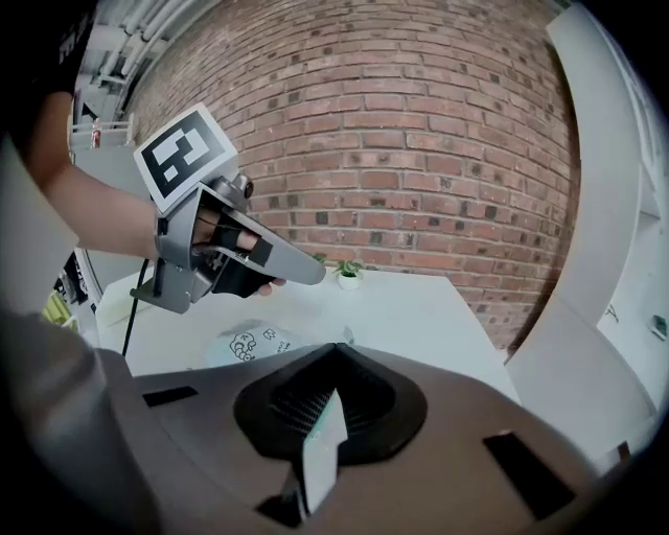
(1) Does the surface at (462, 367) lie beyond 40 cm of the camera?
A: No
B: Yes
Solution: A
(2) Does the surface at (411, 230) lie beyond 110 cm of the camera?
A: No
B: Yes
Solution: A
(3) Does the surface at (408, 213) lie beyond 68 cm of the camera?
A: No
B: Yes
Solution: A
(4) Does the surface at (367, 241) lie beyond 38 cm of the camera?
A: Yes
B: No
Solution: A
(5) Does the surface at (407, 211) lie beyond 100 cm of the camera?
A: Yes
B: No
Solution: B
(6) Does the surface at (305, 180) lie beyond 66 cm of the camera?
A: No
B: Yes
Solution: A
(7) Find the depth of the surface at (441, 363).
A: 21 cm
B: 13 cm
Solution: A
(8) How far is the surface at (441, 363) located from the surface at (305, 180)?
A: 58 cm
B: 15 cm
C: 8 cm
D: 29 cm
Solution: A
